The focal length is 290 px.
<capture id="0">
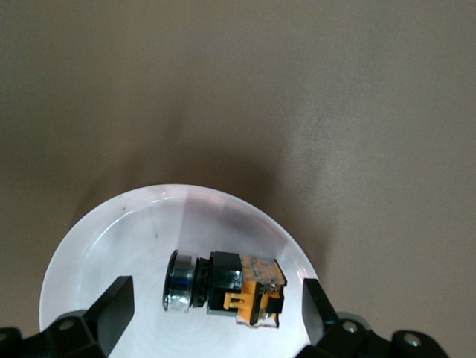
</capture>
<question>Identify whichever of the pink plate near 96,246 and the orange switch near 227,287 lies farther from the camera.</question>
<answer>The pink plate</answer>
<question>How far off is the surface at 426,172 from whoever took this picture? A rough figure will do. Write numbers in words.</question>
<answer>Eighteen centimetres</answer>
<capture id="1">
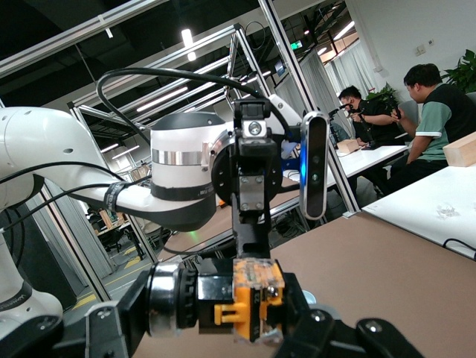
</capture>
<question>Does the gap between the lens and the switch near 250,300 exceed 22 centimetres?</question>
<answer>No</answer>
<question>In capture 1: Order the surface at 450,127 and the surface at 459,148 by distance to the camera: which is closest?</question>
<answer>The surface at 459,148</answer>
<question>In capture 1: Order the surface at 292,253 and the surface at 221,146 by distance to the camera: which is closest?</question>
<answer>The surface at 221,146</answer>
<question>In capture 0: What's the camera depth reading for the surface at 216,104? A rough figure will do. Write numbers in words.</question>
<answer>Eighteen centimetres</answer>
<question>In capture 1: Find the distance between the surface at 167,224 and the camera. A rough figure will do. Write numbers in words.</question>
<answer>Thirty-eight centimetres</answer>
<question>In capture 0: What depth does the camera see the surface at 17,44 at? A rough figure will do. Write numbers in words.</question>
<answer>Nineteen centimetres</answer>
